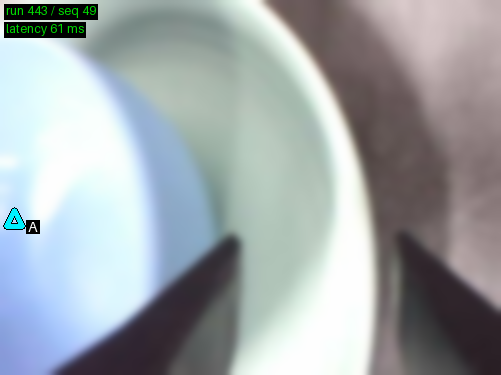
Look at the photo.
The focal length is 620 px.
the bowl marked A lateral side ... Left
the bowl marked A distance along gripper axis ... 0.09 m
